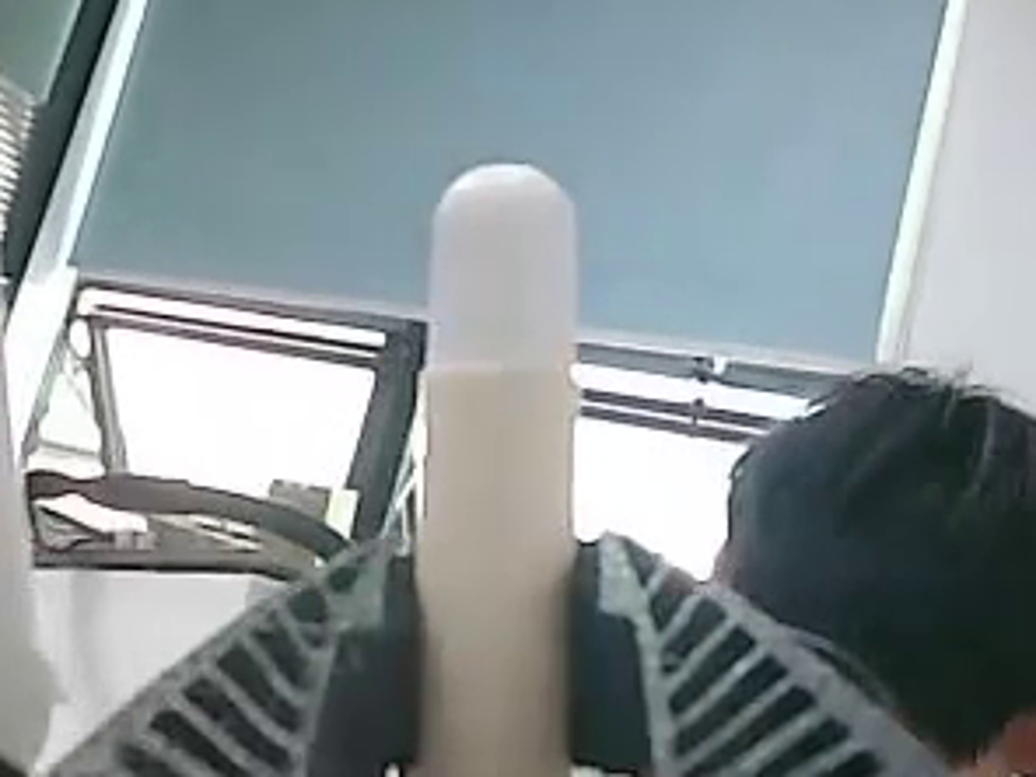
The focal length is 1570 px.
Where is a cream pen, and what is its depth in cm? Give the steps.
Pixel: (502, 390)
Edge pixels: (424, 658), (561, 661)
Apparent span = √((561 - 424)² + (661 - 658)²) = 137 px
Physical span ≈ 1.2 cm
Depth = focal length × physical span / apparent span = 1570 × 1.2 / 137 = 13.8 cm
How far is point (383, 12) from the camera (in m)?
2.955
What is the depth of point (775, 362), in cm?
233.5
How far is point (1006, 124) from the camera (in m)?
2.287
